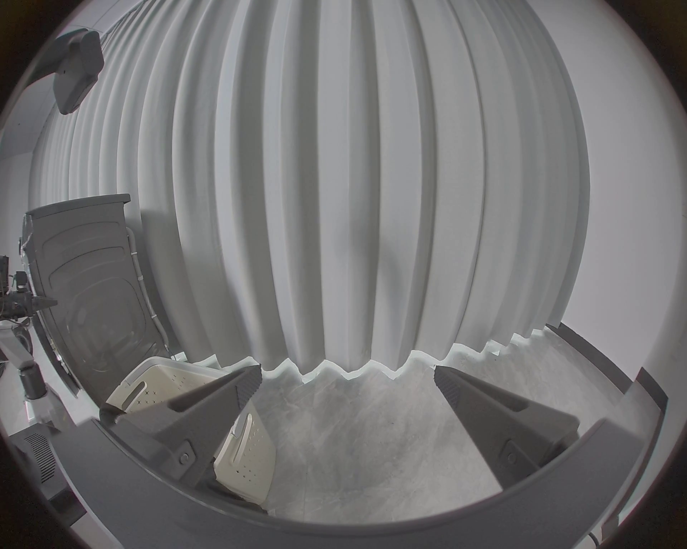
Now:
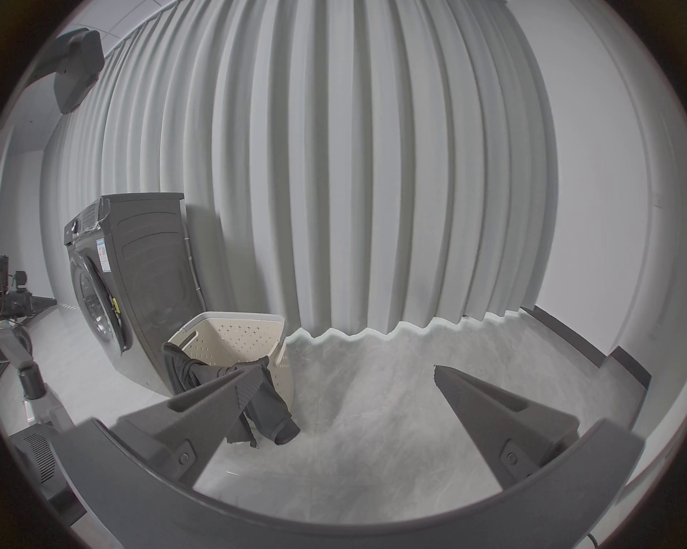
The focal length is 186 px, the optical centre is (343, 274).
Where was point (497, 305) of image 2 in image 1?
[524, 325]
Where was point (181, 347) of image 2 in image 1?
[126, 407]
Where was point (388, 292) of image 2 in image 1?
[400, 320]
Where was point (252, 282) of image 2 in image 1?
[222, 306]
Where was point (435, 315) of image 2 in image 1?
[455, 341]
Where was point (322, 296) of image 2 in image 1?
[312, 326]
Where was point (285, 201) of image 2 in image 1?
[258, 197]
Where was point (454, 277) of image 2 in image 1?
[482, 297]
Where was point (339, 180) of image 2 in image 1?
[332, 166]
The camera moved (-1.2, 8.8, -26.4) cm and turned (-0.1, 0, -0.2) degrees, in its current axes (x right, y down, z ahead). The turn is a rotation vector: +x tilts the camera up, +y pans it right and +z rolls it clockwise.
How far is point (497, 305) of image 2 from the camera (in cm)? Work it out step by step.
Match in image 1: (524, 325)
Lens distortion: too large to triangulate
Estimated depth ≈ 107.4 cm
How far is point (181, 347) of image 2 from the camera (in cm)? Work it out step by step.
Match in image 1: (126, 407)
Lens distortion: too large to triangulate
Estimated depth ≈ 49.2 cm
